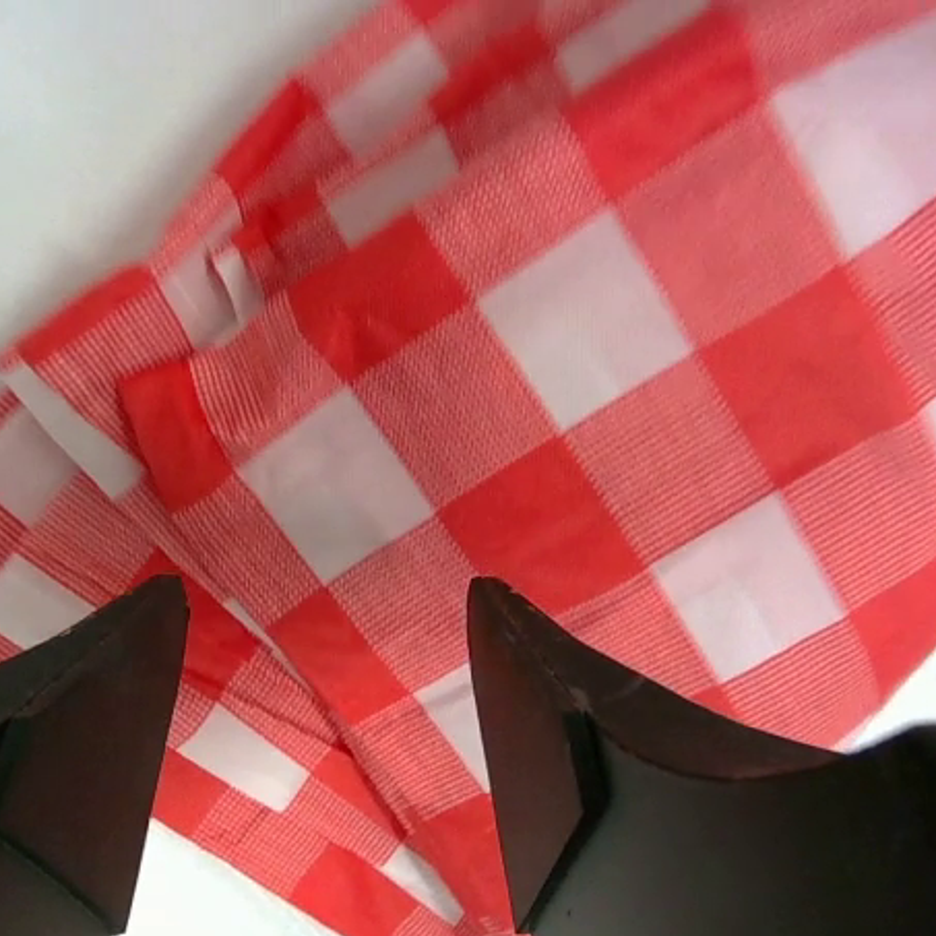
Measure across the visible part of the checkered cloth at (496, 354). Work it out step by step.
True size ≈ 18.2 cm
Opposite edges: (264, 111), (853, 728)
Size in pixels = sqrt((853 - 264)^2 + (728 - 111)^2) = 853 px
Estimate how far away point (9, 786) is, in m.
0.075
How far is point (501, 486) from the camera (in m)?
0.160
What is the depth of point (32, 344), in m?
0.157
